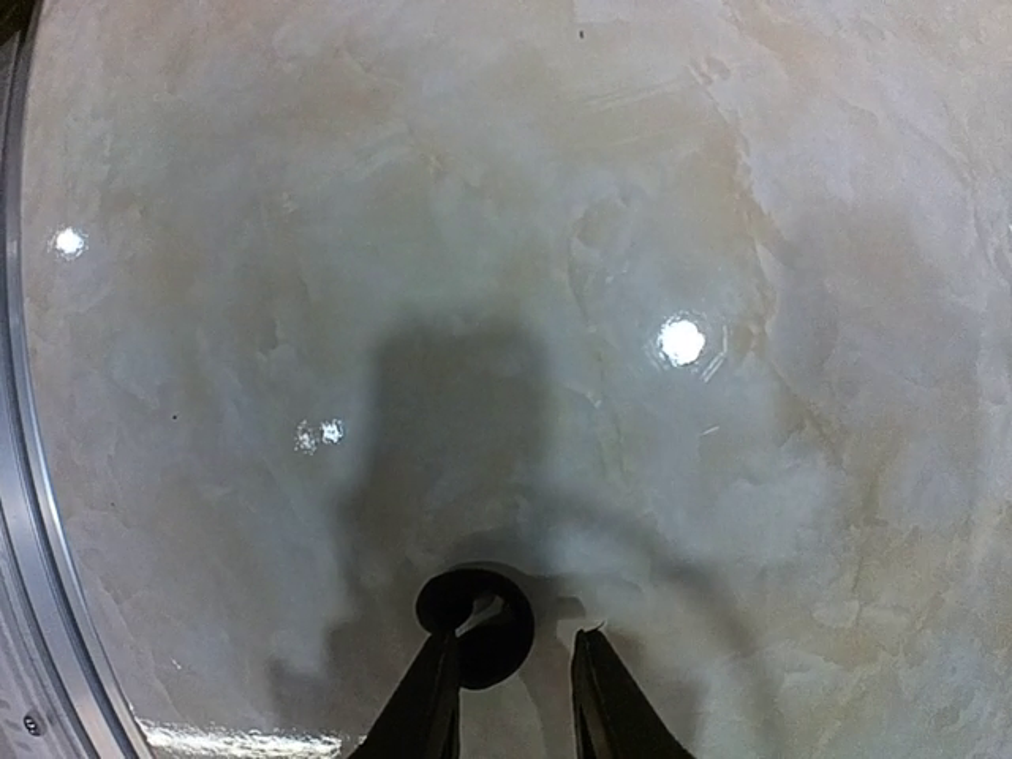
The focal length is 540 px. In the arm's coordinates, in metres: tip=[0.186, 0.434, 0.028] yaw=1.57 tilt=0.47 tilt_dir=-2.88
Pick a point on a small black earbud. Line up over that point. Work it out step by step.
Small black earbud: at (503, 642)
Where the gripper would land: (523, 623)
Gap right in the picture: about -0.005 m
Gap up in the picture: about -0.005 m
Picture right, in the arm's axes = (cos(yaw), sin(yaw)) = (cos(1.57), sin(1.57)) = (0.001, 1.000)
Picture up, in the arm's axes = (-sin(yaw), cos(yaw)) = (-1.000, 0.001)
Move = gap right * picture right + gap up * picture up = -0.005 * (0.001, 1.000) + (-0.005) * (-1.000, 0.001) = (0.005, -0.005) m
New position = tip + move = (0.186, 0.434) + (0.005, -0.005) = (0.191, 0.429) m
Distance to move = sqrt(0.005^2 + (-0.005)^2) = 0.007 m
Lined up already (within 0.02 m)? 0.007 < 0.02, so yes
